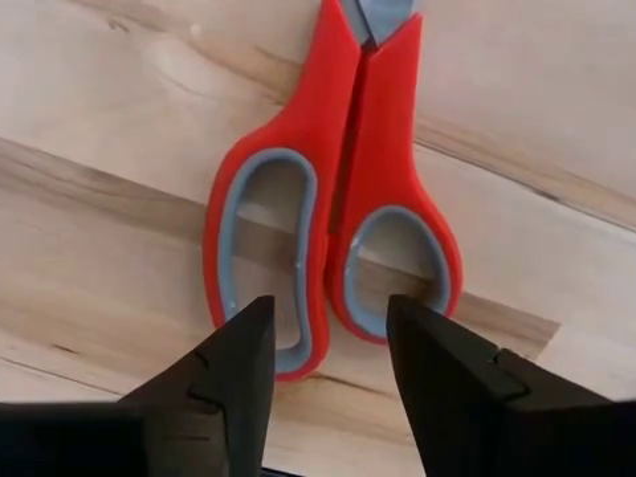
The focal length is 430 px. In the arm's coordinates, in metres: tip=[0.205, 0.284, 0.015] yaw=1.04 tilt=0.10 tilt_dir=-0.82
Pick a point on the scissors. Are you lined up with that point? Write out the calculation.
Scissors: at (331, 199)
Where the gripper would land: (337, 281)
Gap right in the image ≈ -0.003 m
Gap up in the image ≈ 0.024 m
Image right, in the arm's axes = (cos(yaw), sin(yaw)) = (cos(1.04), sin(1.04)) = (0.506, 0.862)
Image up, in the arm's axes = (-sin(yaw), cos(yaw)) = (-0.862, 0.506)
Move = gap right · image right + gap up · image up = -0.003 · (0.506, 0.862) + 0.024 · (-0.862, 0.506) = (-0.022, 0.010) m
New position = tip + move = (0.205, 0.284) + (-0.022, 0.010) = (0.183, 0.294) m
Distance to move = √((-0.022)² + 0.010²) = 0.024 m
Lined up (within 0.02 m)? 0.024 ≥ 0.02, so no
